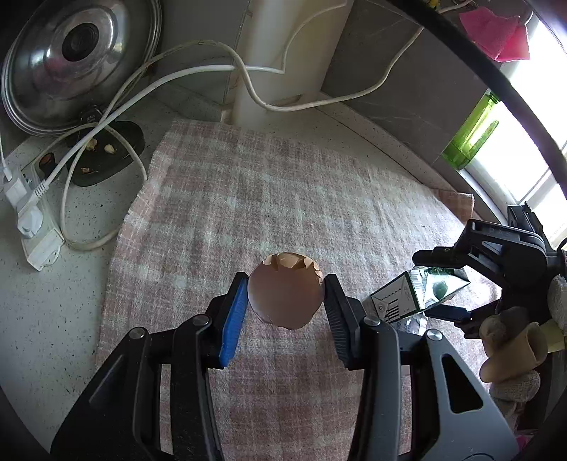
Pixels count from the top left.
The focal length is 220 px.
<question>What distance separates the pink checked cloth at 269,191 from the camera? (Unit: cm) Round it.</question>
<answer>26 cm.</answer>
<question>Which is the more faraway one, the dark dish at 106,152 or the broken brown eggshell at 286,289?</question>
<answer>The dark dish, by depth.</answer>
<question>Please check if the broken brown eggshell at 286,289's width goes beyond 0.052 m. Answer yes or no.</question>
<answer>no</answer>
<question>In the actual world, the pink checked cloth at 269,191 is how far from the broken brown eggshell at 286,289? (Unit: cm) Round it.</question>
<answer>My estimate is 16 cm.</answer>
